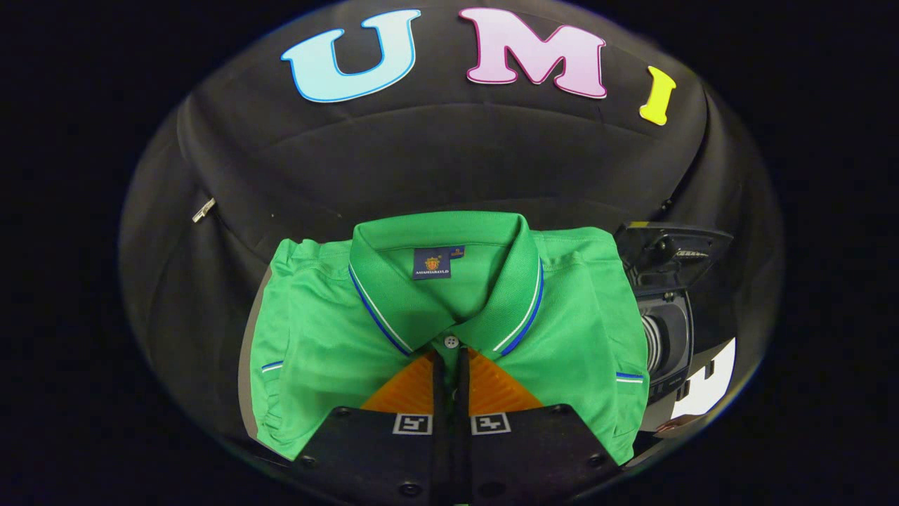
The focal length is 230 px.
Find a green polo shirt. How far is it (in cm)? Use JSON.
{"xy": [532, 301], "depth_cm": 14.3}
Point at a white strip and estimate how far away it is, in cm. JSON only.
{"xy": [360, 287], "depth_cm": 16.0}
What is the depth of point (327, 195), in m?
0.61
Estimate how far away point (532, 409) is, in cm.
6.7
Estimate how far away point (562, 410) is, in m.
0.06
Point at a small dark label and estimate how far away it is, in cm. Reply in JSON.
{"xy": [432, 257], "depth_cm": 17.0}
